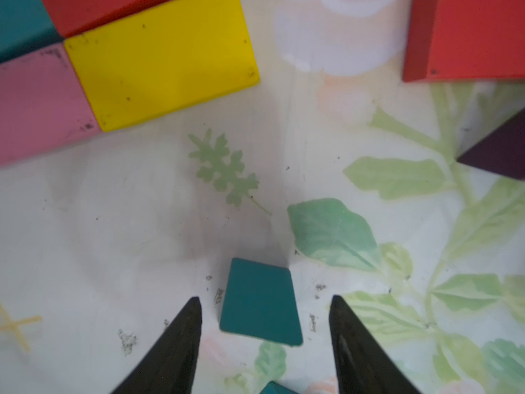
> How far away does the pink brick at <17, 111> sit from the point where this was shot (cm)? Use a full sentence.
The range from the camera to the pink brick at <17, 111> is 8.2 cm.
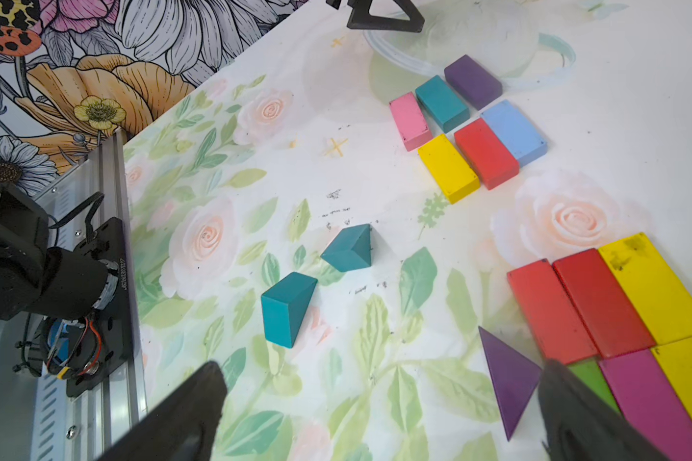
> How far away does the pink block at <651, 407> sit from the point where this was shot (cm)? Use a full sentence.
The range from the camera to the pink block at <651, 407> is 17.7 cm.
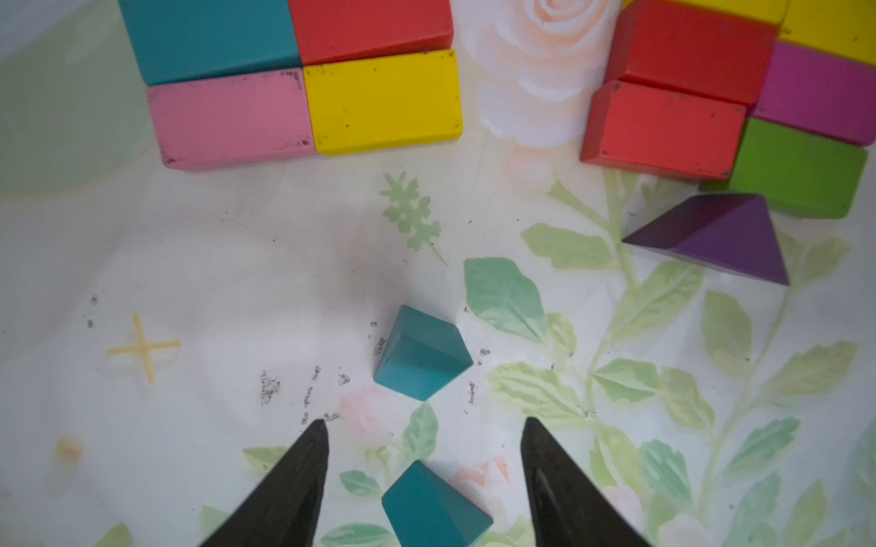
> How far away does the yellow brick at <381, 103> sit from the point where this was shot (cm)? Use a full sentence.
The range from the camera to the yellow brick at <381, 103> is 12.1 cm.
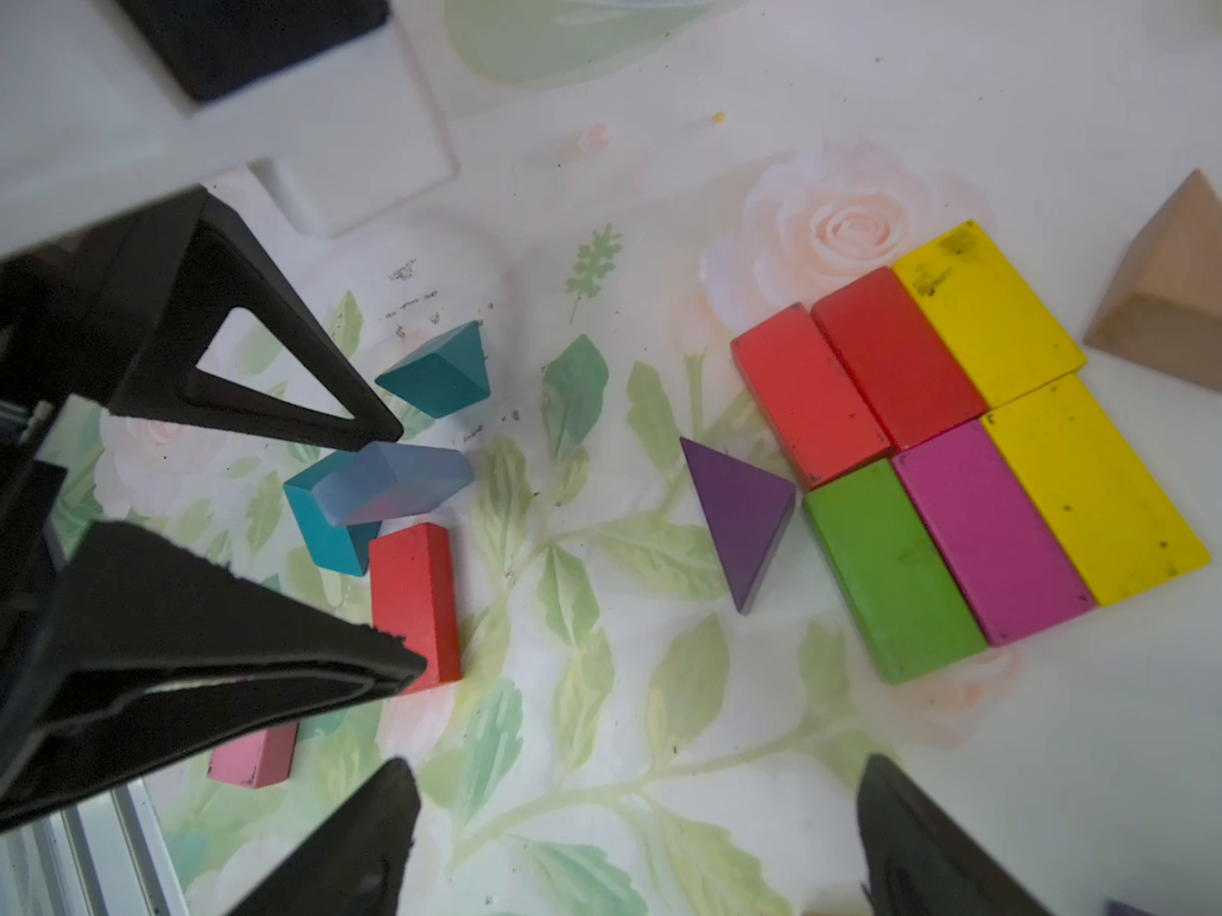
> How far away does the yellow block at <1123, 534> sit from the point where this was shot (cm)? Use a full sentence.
The range from the camera to the yellow block at <1123, 534> is 14.7 cm.
